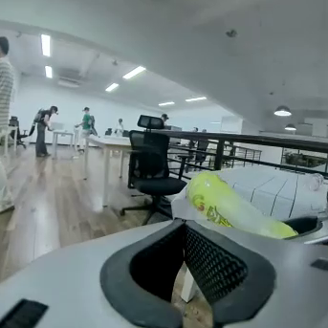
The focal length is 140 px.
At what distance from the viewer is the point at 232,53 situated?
9.655 feet

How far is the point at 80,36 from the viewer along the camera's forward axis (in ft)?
4.90

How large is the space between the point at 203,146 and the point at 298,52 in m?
3.82

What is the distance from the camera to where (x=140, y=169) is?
1670mm

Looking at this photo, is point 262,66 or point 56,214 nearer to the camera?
point 56,214

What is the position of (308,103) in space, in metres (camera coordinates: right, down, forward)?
(5.700, -2.318, 3.783)

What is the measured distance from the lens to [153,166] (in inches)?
68.51

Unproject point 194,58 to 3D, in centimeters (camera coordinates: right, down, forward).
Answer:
(64.0, -237.4, 272.2)

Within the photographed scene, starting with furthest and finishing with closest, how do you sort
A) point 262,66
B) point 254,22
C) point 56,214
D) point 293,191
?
point 262,66 > point 254,22 > point 56,214 > point 293,191

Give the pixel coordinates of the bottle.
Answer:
[235,206]

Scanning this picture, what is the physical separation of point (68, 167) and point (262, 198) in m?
3.65

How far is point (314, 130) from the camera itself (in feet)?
13.69

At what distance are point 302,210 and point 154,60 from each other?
2.90 metres

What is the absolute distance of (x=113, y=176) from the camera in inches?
115.96

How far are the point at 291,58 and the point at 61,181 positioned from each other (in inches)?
228.02

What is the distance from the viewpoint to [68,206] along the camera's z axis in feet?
5.04

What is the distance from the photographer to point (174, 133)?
1932 mm

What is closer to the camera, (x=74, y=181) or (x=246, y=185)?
(x=246, y=185)
